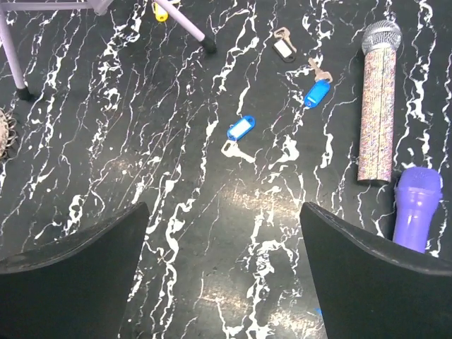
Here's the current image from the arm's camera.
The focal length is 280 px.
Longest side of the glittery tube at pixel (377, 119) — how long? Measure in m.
Best guess, 0.187 m.
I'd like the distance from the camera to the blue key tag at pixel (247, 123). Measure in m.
It's about 0.423 m away.
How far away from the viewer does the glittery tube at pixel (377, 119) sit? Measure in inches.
Roughly 14.3 in from the viewpoint.
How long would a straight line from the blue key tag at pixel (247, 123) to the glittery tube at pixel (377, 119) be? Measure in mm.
Looks like 178 mm.
